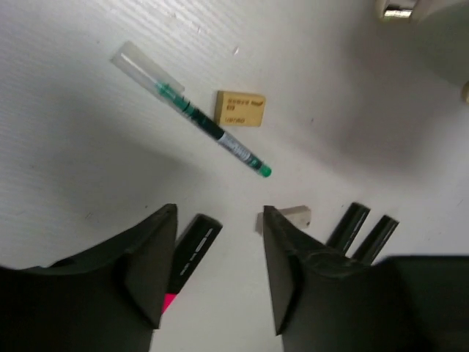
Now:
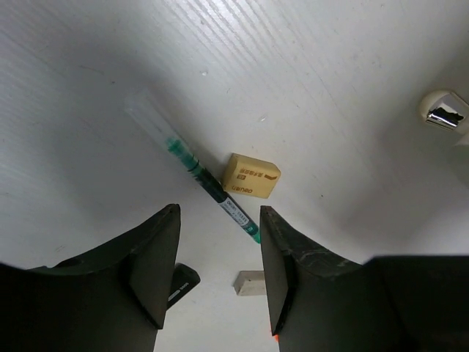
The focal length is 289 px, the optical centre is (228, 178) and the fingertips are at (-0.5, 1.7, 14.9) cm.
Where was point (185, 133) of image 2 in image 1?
[172, 76]
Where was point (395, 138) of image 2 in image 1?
[362, 46]
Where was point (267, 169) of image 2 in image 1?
[252, 96]
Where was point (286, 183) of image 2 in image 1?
[274, 110]
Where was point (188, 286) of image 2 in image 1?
[213, 231]
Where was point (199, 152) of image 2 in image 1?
[188, 92]
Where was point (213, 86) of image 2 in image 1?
[184, 28]
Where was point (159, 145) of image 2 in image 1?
[150, 91]
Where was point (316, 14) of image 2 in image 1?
out of view
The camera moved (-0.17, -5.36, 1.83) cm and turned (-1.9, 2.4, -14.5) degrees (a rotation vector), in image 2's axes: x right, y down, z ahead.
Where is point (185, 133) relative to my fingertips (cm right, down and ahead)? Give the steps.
Match in image 1: (172, 76)
Lens distortion: small
Without the rotation = (172, 76) rotated by (1.9, -2.4, 14.5) degrees = (188, 52)
Shift in y = 52 − 133 = -81 px
Pixels from centre = 52 − 178 = -126 px
Depth = (focal length × move down − pixels from centre × move ahead) ÷ shift = (289 × (-5.36) − (-126) × 1.83) ÷ (-81) = (-1549.04 − (-230.58)) ÷ (-81) = -1318.46 ÷ (-81) = 16.3 cm
Right of the camera = (x − centre x) × depth ÷ focal length = (185 − 228) × 16.3 ÷ 289 = -2.4 cm
Down from the camera = (y − centre y) × depth ÷ focal length = (133 − 178) × 16.3 ÷ 289 = -2.5 cm
Offset = (right, down, depth) − fingertips = (-2.4, -2.5, 16.3) − (-0.5, 1.7, 14.9) = (-1.9, -4.2, 1.4) cm
Between the fingers? no
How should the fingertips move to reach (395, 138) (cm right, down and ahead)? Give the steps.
Match in image 1: (362, 46)
Lens distortion: small
Without the rotation = (362, 46) rotated by (1.9, -2.4, 14.5) degrees = (379, 73)
Shift in y = 73 − 138 = -65 px
Pixels from centre = 73 − 178 = -105 px
Depth = (focal length × move down − pixels from centre × move ahead) ÷ shift = (289 × (-5.36) − (-105) × 1.83) ÷ (-65) = (-1549.04 − (-192.15)) ÷ (-65) = -1356.89 ÷ (-65) = 20.9 cm
Right of the camera = (x − centre x) × depth ÷ focal length = (395 − 228) × 20.9 ÷ 289 = 12.1 cm
Down from the camera = (y − centre y) × depth ÷ focal length = (138 − 178) × 20.9 ÷ 289 = -2.9 cm
Offset = (right, down, depth) − fingertips = (12.1, -2.9, 20.9) − (-0.5, 1.7, 14.9) = (12.6, -4.6, 6.0) cm
Between the fingers? no
